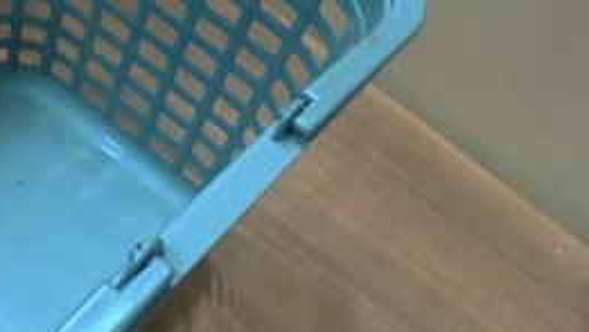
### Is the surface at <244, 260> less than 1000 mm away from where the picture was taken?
yes

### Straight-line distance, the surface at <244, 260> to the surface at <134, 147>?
128 mm

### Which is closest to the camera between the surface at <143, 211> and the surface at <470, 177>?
the surface at <143, 211>

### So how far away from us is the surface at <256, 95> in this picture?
500 mm

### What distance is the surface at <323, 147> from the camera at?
716 mm

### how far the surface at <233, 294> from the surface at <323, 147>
201 mm

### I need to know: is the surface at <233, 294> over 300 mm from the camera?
yes

